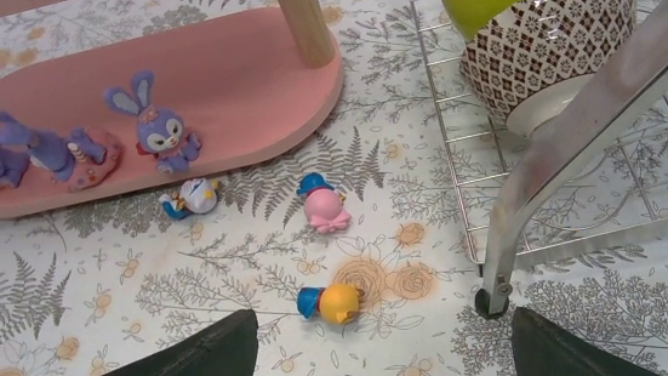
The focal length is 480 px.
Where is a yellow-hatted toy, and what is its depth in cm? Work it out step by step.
Location: (337, 302)
Edge pixels: (297, 304), (359, 304)
Apparent size = 359 - 297 = 62 px
True size ≈ 4.4 cm
Distance = focal length × true size / apparent size = 480 × 4.4 / 62 = 34.1 cm
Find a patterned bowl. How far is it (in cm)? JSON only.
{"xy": [526, 64], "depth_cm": 27.6}
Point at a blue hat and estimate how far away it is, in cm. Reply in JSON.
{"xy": [310, 181], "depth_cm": 37.5}
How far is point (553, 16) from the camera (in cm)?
26.5
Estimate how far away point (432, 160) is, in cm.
39.1
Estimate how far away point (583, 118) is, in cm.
16.3
